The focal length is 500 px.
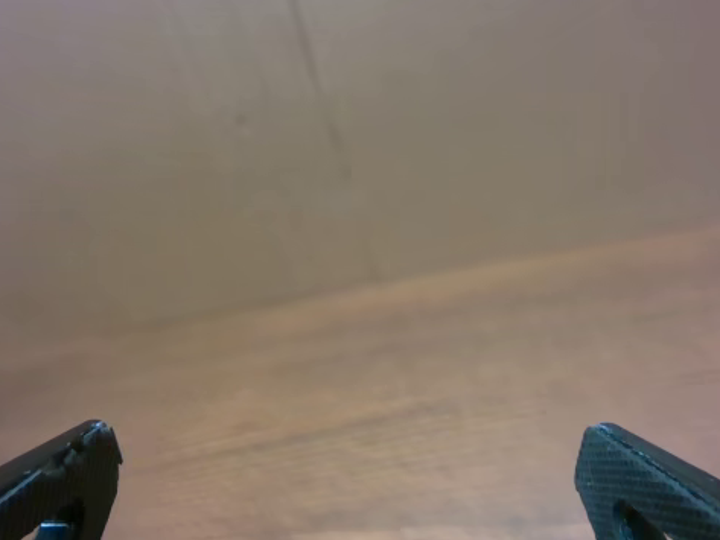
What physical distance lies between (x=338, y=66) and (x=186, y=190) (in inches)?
9.76

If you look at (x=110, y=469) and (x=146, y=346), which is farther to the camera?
(x=146, y=346)

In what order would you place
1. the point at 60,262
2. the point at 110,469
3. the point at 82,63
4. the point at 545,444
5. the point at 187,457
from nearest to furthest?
the point at 110,469 → the point at 545,444 → the point at 187,457 → the point at 82,63 → the point at 60,262

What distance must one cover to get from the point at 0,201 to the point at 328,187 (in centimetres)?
45.8

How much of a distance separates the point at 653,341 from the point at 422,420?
0.654 feet

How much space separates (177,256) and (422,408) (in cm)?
42.1

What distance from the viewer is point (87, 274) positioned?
2.295 feet

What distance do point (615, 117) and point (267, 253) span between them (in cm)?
43.9

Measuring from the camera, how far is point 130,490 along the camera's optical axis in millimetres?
408

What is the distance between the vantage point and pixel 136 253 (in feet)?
2.212

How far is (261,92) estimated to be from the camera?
55.8 centimetres

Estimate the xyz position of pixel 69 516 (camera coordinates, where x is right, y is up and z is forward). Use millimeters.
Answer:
(-48, -41, 80)

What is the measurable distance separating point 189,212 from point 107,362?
0.234 metres

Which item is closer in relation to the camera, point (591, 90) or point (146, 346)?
point (591, 90)

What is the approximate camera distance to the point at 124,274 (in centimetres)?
69.3

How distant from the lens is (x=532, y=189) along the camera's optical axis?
1.892ft

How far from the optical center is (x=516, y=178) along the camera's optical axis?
57.3 cm

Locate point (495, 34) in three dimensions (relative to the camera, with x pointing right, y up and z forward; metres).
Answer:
(0.139, 0.243, 0.509)

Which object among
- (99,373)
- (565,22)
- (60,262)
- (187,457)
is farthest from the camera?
(60,262)

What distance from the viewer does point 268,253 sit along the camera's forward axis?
25.68 inches

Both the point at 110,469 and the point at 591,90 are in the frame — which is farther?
the point at 591,90

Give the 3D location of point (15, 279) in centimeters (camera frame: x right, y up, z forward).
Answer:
(-51.3, -1.4, 71.7)

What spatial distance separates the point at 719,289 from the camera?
1.454ft
